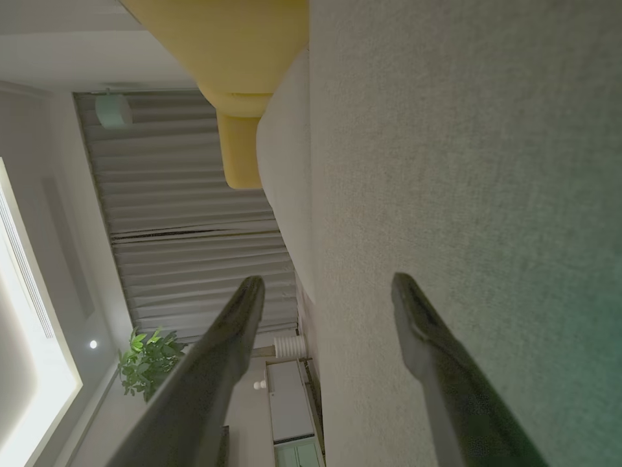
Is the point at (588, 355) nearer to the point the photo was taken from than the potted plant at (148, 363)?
yep
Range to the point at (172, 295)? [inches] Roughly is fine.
156 in
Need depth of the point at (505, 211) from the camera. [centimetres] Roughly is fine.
10 cm
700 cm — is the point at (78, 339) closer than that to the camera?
yep
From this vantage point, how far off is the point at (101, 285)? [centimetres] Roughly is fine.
372 cm
